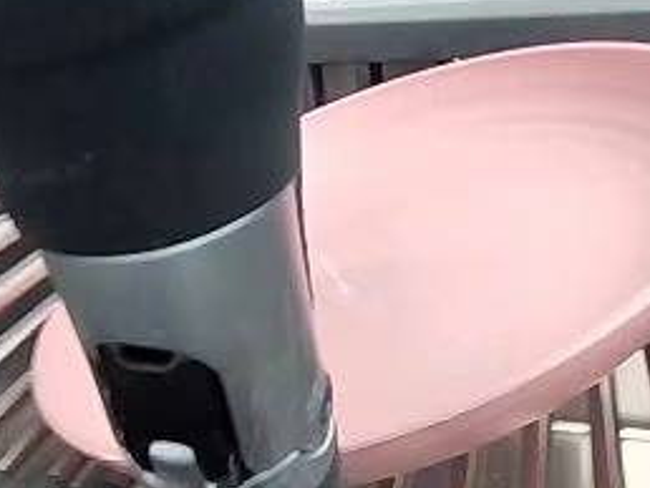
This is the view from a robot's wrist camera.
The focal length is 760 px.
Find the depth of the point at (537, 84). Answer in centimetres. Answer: Maybe 25.4 cm.
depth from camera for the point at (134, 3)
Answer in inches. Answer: I'd say 1.9 in.
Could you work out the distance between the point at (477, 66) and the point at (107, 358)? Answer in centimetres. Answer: approx 22.8 cm
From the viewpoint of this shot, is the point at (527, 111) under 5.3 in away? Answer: nope
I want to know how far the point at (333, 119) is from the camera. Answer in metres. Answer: Looks like 0.283 m.
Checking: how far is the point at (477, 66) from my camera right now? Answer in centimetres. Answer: I'd estimate 27.1 cm.
